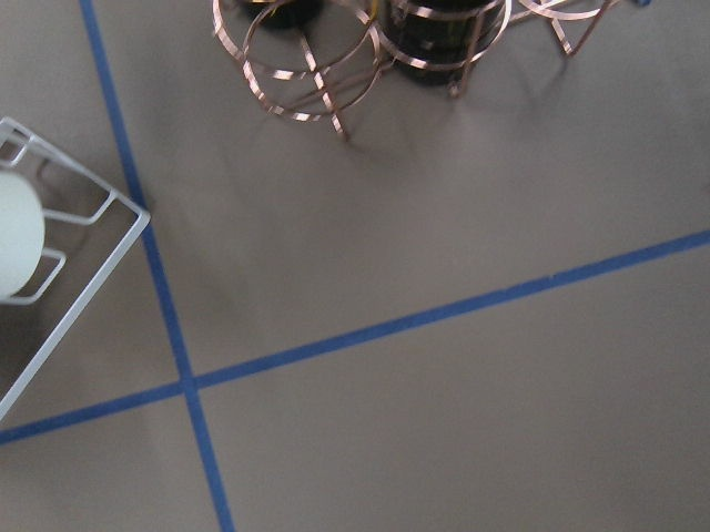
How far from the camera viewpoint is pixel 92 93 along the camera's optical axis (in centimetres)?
38.8

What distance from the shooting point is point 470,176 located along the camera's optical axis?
0.369 metres

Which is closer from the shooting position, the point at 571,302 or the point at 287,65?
the point at 571,302

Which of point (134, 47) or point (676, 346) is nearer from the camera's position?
point (676, 346)

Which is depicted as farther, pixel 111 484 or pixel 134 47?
pixel 134 47

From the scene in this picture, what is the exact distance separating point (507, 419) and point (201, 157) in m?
0.287

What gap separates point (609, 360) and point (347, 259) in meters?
0.193

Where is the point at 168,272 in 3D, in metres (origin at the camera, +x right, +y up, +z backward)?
(-0.136, -0.002, -0.374)

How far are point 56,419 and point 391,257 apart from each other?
26.7 cm

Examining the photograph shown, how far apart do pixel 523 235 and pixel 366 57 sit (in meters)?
0.172

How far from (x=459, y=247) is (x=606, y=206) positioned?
0.348 ft

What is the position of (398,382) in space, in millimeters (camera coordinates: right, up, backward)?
(30, -79, -359)

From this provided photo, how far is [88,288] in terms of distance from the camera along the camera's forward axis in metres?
0.369

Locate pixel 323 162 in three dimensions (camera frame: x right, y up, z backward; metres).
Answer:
(-0.023, 0.078, -0.375)

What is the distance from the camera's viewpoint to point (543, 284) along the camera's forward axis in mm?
360

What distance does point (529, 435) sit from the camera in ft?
1.155

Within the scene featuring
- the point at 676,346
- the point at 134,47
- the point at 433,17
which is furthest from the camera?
the point at 134,47

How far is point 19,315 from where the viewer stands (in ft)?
1.233

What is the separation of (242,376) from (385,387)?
101 mm

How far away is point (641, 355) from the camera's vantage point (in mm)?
352

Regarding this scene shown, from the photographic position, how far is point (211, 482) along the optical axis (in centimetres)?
36.0

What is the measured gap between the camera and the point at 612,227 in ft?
1.182

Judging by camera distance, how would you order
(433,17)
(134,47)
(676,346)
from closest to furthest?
(433,17), (676,346), (134,47)
